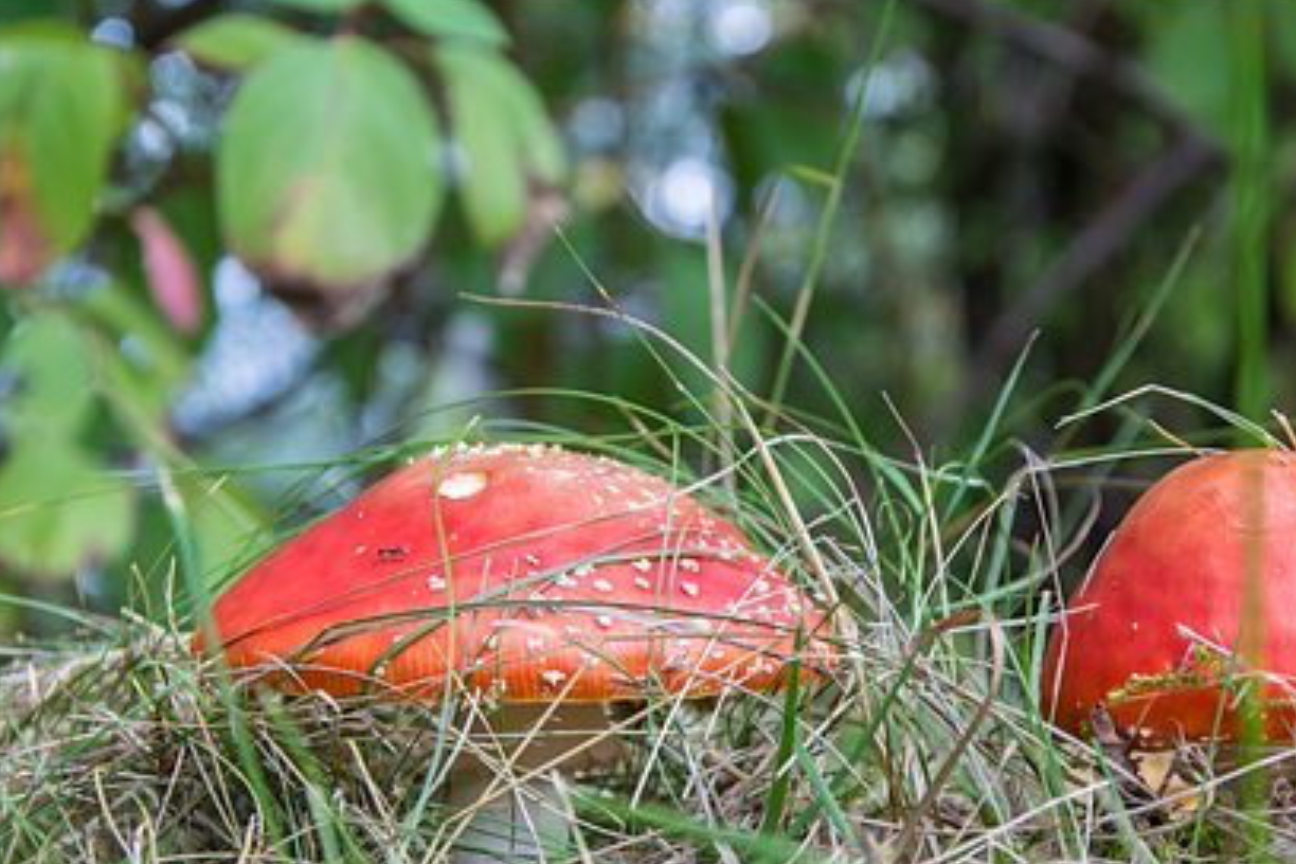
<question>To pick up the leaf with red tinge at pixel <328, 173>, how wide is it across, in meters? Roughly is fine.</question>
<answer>Around 0.06 metres</answer>
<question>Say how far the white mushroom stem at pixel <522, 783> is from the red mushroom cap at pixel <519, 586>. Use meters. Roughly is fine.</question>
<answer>Around 0.05 metres</answer>
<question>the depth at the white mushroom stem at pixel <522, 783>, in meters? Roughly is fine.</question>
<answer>Around 0.47 metres</answer>
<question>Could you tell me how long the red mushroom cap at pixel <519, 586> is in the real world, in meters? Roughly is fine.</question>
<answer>Around 0.13 metres</answer>
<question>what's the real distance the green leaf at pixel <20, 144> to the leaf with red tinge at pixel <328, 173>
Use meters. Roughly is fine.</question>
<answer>Around 0.09 metres</answer>
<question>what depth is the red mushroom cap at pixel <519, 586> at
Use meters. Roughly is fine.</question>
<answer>Around 0.44 metres</answer>
